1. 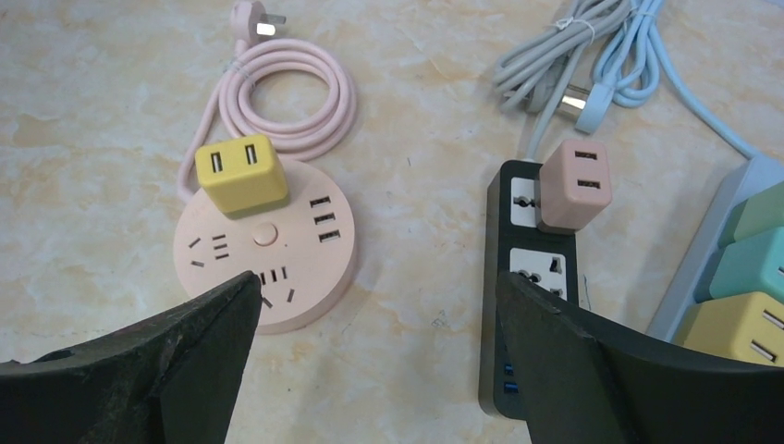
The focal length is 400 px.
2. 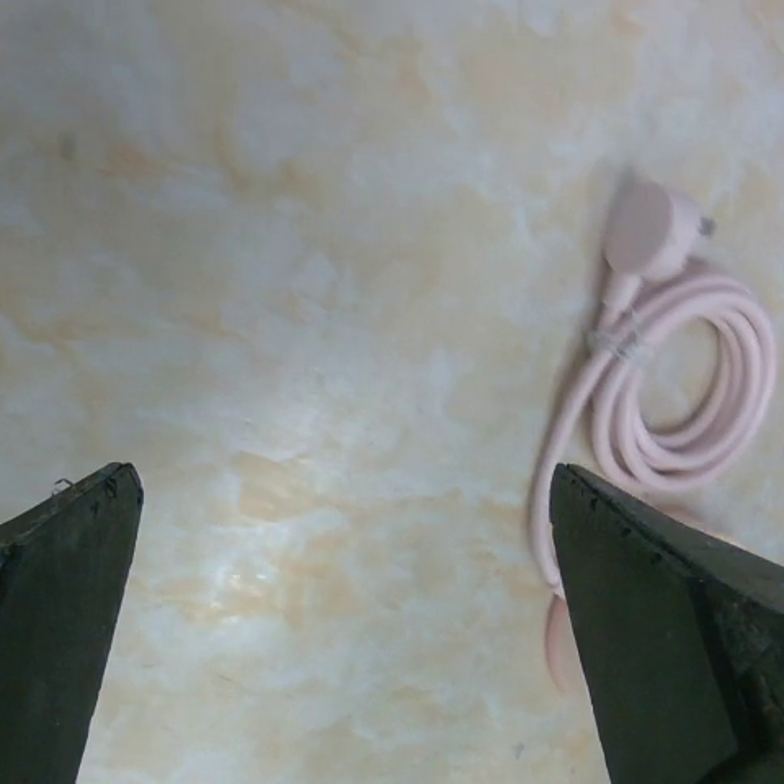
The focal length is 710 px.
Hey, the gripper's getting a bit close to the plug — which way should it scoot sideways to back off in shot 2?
left

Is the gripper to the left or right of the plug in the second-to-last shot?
right

